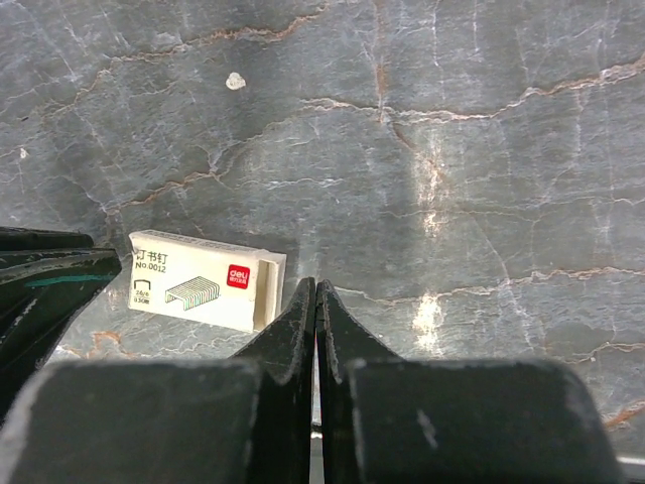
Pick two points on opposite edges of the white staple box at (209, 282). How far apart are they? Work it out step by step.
Real size ~ 5.9 cm
Opposite edges: (132, 269), (281, 295)
Size in the image = sqrt((281 - 132)**2 + (295 - 269)**2) = 151 px
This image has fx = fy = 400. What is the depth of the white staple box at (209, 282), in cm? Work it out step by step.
Depth = focal length * real size / size in the image = 400 * 5.9 / 151 = 15.6 cm
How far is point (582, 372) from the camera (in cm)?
16.0
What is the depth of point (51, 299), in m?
0.140
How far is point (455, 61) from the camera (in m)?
0.135
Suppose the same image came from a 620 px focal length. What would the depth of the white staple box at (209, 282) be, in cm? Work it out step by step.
Depth = focal length * real size / size in the image = 620 * 5.9 / 151 = 24.2 cm
